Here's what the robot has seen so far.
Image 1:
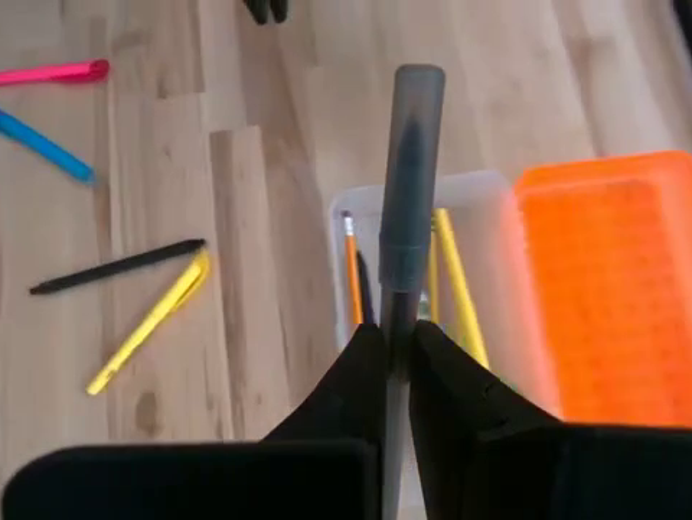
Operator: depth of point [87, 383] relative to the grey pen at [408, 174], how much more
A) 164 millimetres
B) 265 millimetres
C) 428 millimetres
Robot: B
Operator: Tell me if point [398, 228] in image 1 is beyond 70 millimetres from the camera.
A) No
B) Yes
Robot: B
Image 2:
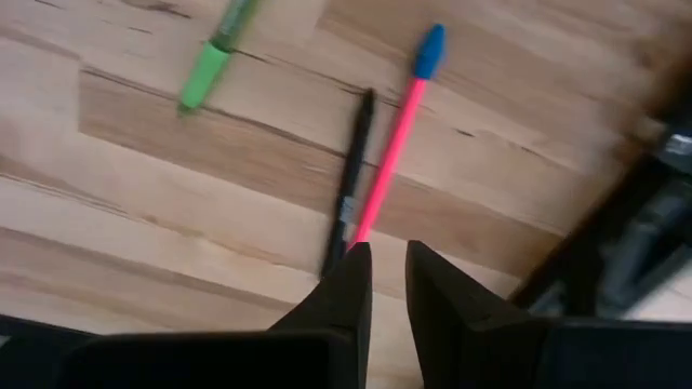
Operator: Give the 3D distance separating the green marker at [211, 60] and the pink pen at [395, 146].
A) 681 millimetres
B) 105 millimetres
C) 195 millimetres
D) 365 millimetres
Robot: B
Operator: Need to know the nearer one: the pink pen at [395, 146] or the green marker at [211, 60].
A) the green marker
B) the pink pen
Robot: A
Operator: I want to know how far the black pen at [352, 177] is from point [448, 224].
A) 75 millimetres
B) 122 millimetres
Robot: A
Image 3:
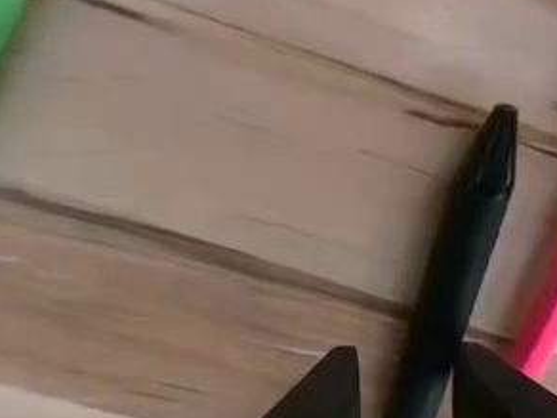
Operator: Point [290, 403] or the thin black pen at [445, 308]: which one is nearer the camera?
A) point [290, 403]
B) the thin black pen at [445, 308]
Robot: A
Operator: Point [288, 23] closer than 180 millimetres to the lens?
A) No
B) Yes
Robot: B
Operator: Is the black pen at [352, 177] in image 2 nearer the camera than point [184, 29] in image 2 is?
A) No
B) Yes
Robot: A
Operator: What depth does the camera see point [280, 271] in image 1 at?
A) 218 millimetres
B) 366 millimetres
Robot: B
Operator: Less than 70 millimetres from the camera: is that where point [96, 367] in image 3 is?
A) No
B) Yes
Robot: A
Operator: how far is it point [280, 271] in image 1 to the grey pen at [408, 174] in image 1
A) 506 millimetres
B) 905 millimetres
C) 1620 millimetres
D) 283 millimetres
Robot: D
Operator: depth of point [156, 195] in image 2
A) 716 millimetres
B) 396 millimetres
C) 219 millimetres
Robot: C
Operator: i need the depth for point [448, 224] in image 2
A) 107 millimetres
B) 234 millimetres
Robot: B
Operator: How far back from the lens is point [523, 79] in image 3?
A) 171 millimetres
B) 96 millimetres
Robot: B
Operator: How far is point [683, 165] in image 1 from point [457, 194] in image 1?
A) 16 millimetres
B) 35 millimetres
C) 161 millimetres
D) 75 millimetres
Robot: C
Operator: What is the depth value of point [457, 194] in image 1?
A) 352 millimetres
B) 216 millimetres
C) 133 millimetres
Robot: A
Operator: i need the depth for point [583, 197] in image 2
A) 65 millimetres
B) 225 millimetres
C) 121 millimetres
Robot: B
